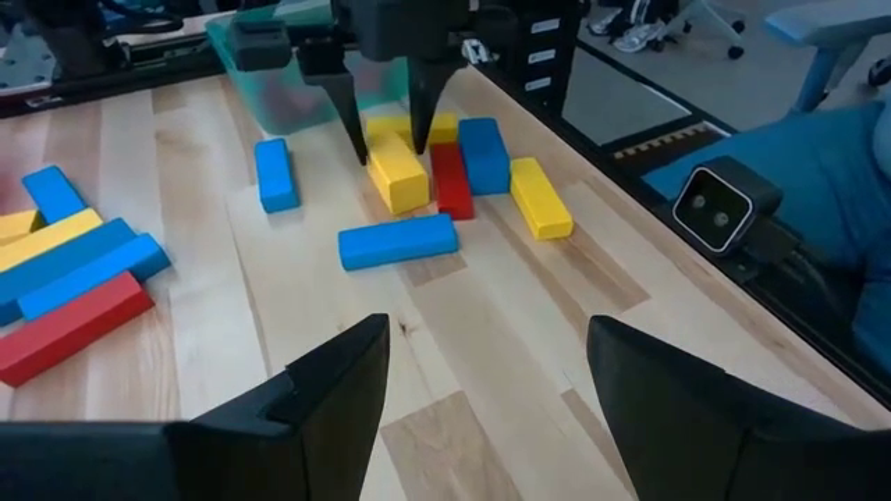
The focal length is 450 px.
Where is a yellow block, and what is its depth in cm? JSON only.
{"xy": [549, 217], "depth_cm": 30.0}
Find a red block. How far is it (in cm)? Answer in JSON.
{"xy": [50, 338], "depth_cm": 24.1}
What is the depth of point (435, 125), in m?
0.38
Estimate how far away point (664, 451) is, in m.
0.07
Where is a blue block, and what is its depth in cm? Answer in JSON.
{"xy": [422, 237], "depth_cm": 29.0}
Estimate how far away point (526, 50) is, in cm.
62.2
